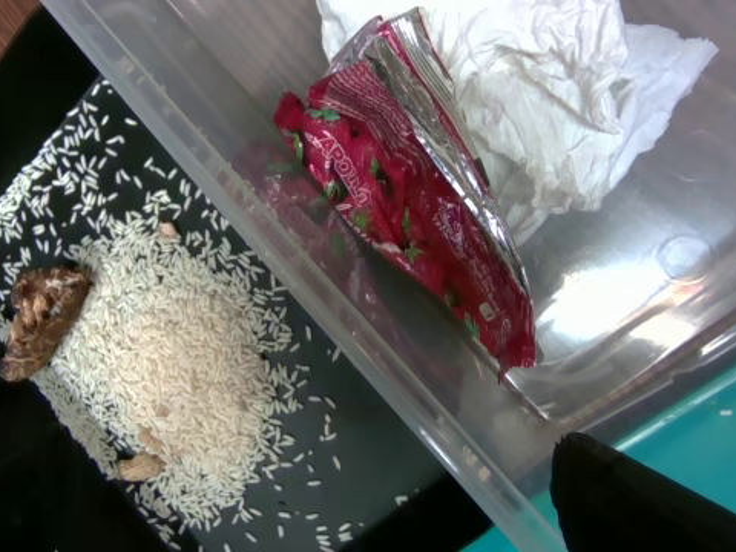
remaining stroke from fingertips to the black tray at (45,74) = 17.4 centimeters
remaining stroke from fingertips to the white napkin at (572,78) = 10.5 centimeters
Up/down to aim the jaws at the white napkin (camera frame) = up
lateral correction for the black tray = 12.5 centimeters to the left
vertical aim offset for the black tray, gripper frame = 5.6 centimeters up
